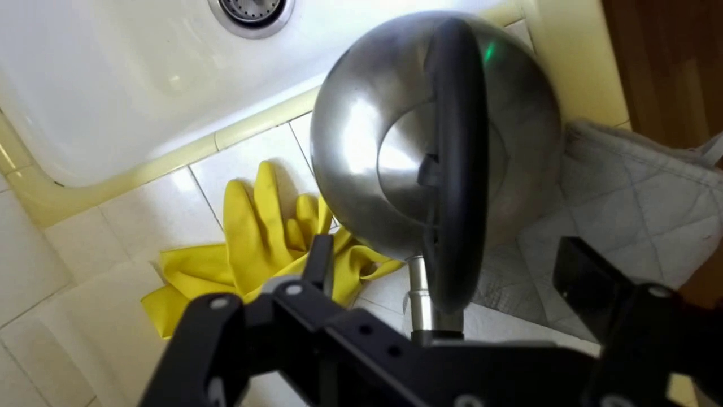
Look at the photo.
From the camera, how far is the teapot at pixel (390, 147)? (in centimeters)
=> Depth: 25.0 centimeters.
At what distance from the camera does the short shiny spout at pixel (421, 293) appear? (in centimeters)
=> Roughly 28.2 centimeters.
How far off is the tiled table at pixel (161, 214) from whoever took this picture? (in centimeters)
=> 42.1 centimeters, roughly.
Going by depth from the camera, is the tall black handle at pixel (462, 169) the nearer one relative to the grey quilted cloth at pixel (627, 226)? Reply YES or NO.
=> YES
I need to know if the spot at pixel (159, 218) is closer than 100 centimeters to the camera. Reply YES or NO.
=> YES
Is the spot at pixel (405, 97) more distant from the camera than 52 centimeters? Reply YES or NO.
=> NO
